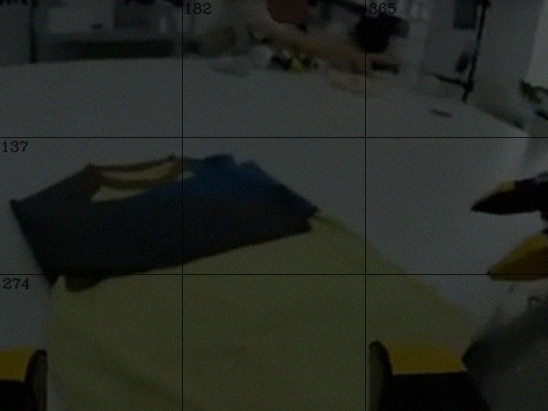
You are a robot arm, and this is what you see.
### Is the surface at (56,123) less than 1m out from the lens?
yes

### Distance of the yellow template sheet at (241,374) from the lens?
0.255m

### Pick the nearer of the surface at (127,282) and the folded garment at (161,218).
the surface at (127,282)

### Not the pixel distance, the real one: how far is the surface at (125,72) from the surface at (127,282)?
0.819m

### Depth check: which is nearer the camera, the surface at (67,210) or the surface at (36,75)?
the surface at (67,210)

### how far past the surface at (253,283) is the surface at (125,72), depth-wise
0.594m

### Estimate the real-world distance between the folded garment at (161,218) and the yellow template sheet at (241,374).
0.197m

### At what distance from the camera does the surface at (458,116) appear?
1.358m

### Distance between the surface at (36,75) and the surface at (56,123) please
0.387m

